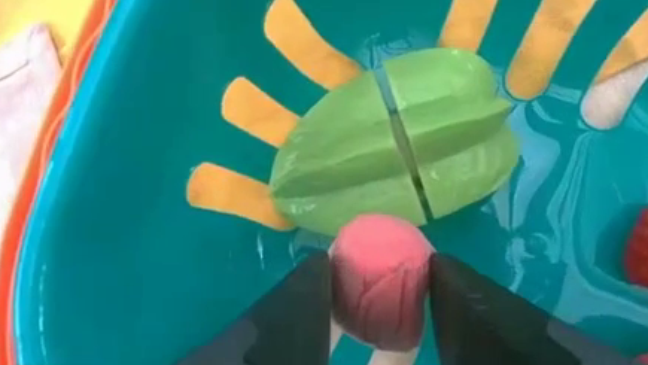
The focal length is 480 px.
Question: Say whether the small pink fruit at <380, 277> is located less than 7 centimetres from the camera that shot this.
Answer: no

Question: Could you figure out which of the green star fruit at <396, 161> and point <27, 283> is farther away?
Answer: the green star fruit at <396, 161>

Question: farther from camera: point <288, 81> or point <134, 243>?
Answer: point <288, 81>

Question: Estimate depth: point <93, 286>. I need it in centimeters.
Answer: 10.6 centimetres

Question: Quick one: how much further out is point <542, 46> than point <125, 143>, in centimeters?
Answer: 5.2 centimetres

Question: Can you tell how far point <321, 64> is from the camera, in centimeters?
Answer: 16.6 centimetres

